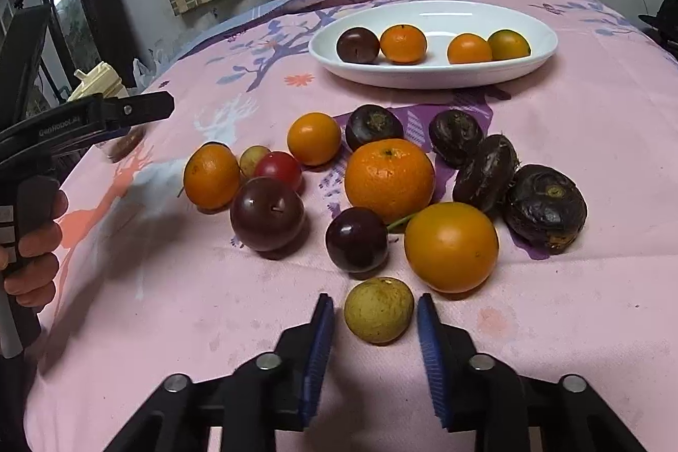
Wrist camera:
In a depth image where larger numbers mean farther from the camera, which would have the larger value, the dark plum or the greenish-orange fruit at [508, 45]?
[a] the dark plum
[b] the greenish-orange fruit
[b]

Suppose something hits the small yellowish-tan round fruit at [378, 310] on the side next to the dark plum. Does the small yellowish-tan round fruit at [378, 310] move left or right in the image?
[a] right
[b] left
[a]

If the arms must not cross, with one working from the image's left and the other from its right, which object goes to the right arm, the small yellowish-tan round fruit at [378, 310] or the dark plum?
[a] the dark plum
[b] the small yellowish-tan round fruit
[b]

Suppose the white oval plate at [538, 57] gets bumped rightward in the photo. Does that move it toward the centre?
[a] no
[b] yes
[a]

If a text caption were centered exactly between the greenish-orange fruit at [508, 45] and the dark cherry at [357, 240], on which side of the caption would the greenish-orange fruit at [508, 45] be: right or left?
[a] right
[b] left
[a]

